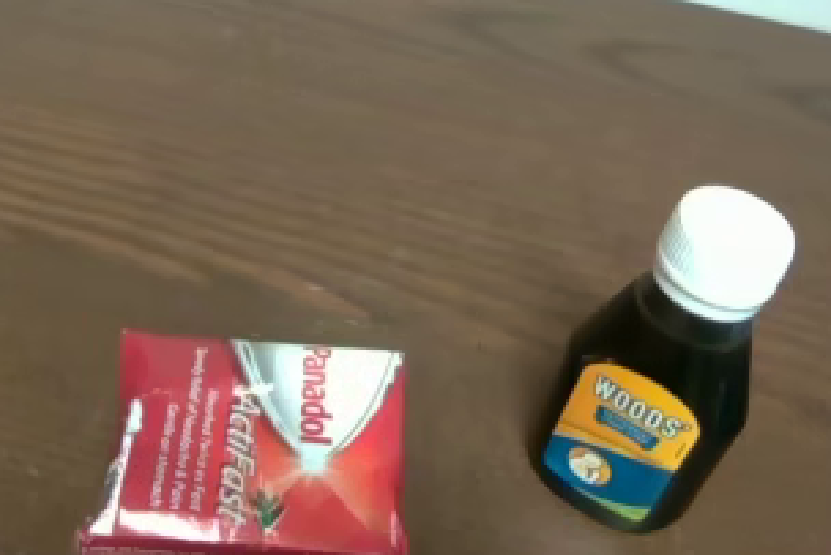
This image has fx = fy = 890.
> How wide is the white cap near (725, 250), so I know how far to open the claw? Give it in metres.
Approximately 0.030 metres.
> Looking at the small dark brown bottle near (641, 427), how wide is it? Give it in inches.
Around 1.8 inches across.
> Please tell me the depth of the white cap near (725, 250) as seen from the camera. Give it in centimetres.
21.4 centimetres from the camera.
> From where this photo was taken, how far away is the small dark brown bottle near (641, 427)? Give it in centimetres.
Approximately 24.8 centimetres.
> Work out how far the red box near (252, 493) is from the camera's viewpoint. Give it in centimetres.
About 23.3 centimetres from the camera.
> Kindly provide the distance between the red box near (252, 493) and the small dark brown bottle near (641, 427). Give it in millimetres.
Just about 108 millimetres.
